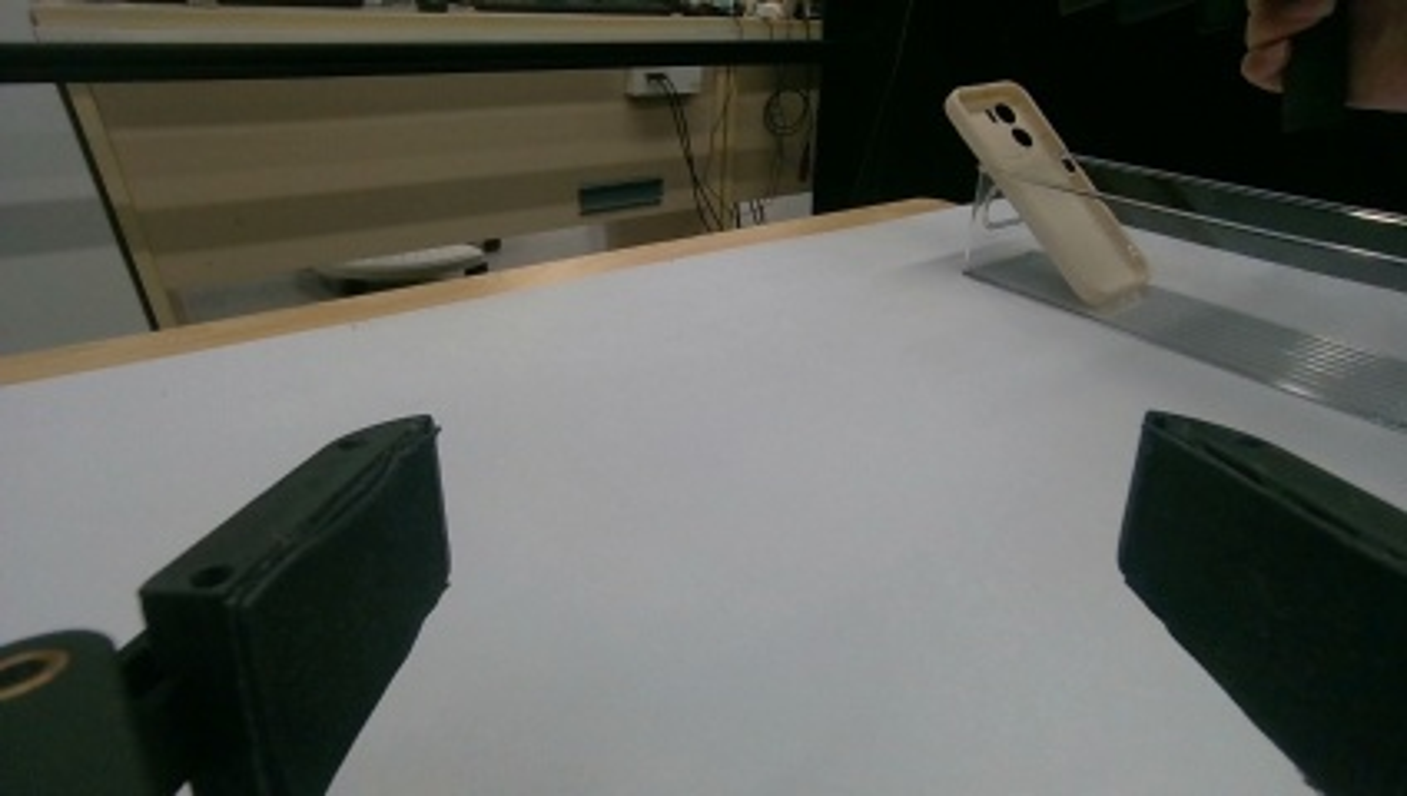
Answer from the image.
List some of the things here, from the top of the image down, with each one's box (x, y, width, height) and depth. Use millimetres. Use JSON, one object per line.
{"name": "beige phone case", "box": [946, 83, 202, 222], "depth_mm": 491}
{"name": "clear acrylic rack", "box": [966, 156, 441, 275], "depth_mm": 377}

